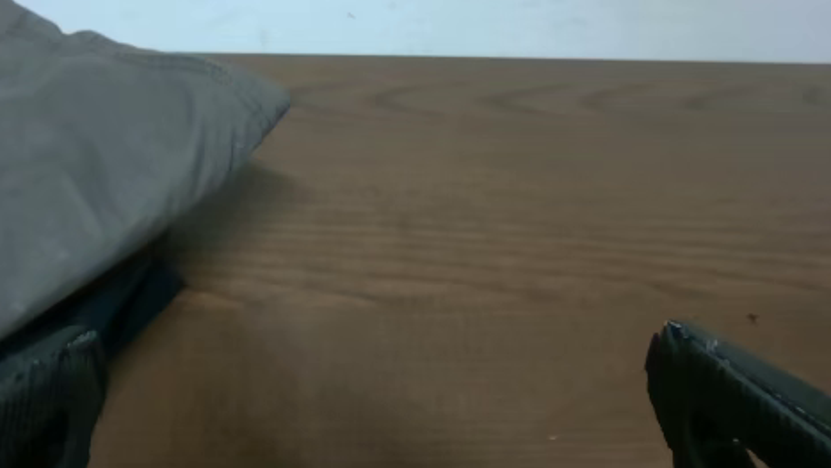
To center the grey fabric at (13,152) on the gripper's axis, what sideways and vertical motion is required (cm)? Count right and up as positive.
(-15.5, -3.6)
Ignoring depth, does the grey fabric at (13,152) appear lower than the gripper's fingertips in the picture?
no
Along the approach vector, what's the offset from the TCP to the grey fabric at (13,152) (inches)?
5.8
